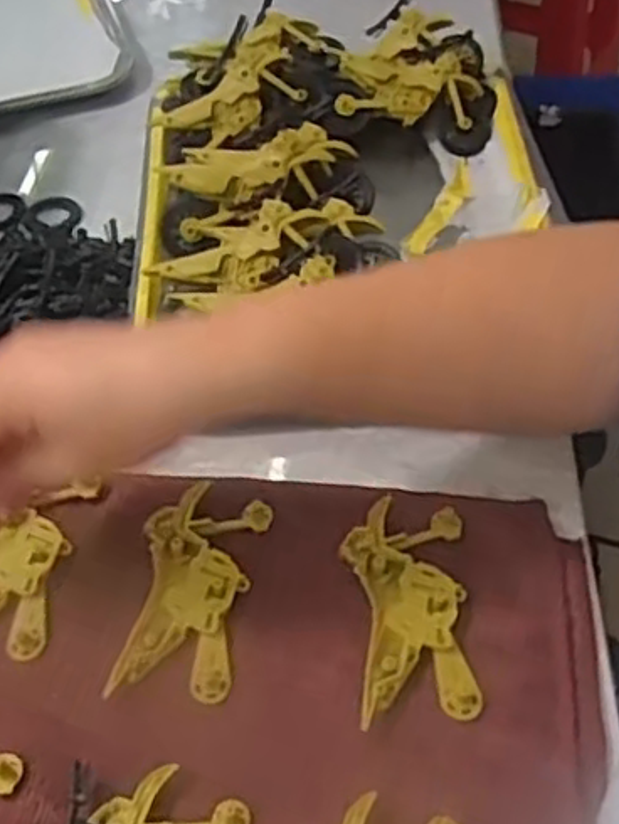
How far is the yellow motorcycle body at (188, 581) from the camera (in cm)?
41.3
